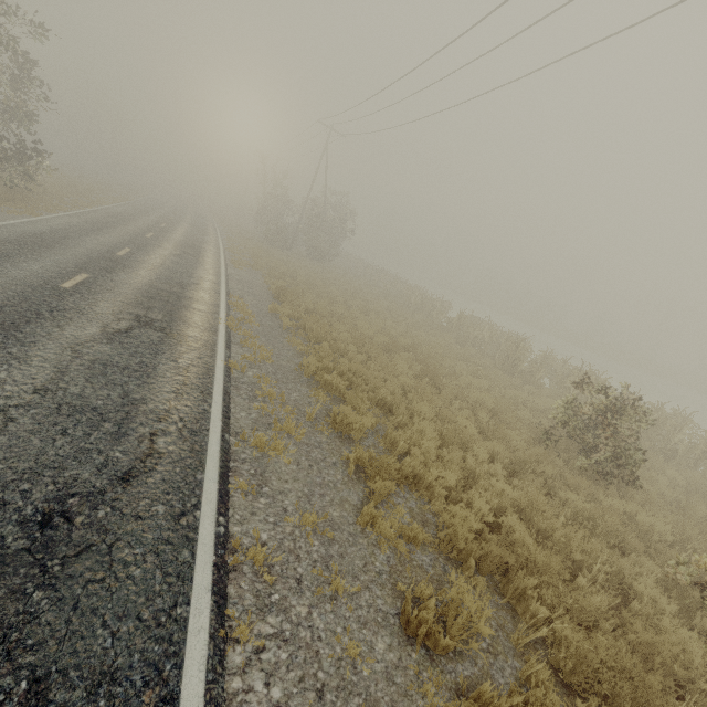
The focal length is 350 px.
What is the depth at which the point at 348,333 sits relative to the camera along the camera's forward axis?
13.5m

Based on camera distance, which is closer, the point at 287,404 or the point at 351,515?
the point at 351,515

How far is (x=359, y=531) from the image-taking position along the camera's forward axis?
4770mm

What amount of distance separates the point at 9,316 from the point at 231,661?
23.1ft

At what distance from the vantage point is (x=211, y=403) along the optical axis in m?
6.14

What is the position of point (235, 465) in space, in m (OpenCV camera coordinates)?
(-1.70, 1.62, 5.11)

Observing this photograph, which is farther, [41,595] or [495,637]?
[495,637]

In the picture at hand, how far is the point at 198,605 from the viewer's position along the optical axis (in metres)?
3.15

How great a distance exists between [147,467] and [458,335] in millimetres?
18097

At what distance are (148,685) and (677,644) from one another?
585 centimetres

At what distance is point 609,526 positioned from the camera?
6.33 meters

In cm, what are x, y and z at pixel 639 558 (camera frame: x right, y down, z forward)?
(487, 349, 602)

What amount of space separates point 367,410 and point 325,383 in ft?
3.94

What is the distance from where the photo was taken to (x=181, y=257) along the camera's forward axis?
52.1 feet

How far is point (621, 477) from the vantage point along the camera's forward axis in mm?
8258

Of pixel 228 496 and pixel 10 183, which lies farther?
pixel 10 183

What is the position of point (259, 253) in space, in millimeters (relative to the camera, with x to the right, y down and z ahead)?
(-6542, -6924, 24484)

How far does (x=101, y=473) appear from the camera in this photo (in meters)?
4.02

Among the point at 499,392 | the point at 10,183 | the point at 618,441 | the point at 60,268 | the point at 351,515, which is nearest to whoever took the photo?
the point at 351,515

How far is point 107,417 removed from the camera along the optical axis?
489 centimetres

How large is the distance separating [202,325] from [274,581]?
7.16m

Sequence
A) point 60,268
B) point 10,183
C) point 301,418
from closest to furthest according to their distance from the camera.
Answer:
1. point 301,418
2. point 60,268
3. point 10,183
